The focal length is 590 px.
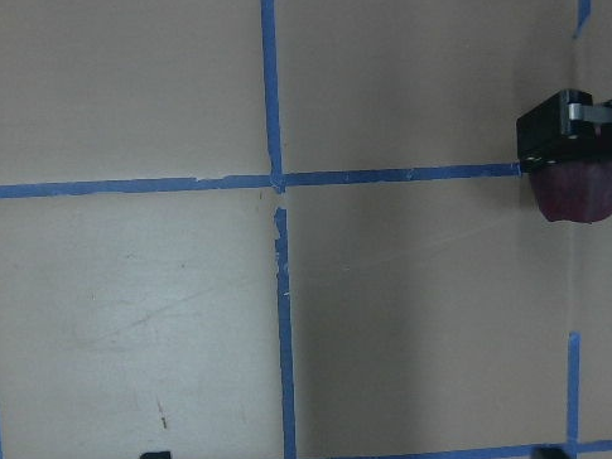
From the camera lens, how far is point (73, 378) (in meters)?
0.465

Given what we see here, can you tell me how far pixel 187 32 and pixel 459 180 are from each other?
0.779 ft

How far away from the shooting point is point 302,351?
0.472 metres

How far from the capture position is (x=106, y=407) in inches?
18.47

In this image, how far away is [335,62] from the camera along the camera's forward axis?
45.0 cm

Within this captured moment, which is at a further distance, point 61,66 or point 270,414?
point 270,414

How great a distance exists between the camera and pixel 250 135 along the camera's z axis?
1.484ft

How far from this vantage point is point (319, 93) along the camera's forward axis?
1.483 feet

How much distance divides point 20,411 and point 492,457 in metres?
0.392

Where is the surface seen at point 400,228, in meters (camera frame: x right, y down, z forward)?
(0.075, 0.000, 0.465)

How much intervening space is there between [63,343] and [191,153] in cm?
18.3

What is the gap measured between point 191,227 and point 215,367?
0.115m

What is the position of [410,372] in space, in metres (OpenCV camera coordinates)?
(0.086, 0.118, 0.478)

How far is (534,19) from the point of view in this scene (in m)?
0.454

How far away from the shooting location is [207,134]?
17.76 inches

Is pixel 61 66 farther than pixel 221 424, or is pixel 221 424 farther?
pixel 221 424

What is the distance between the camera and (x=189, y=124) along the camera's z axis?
0.450 meters

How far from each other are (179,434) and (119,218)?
0.183 metres

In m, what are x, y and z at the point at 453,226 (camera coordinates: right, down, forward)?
(0.117, -0.002, 0.467)

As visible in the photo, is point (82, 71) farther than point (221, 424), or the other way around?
point (221, 424)

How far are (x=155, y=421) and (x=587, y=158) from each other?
380 mm
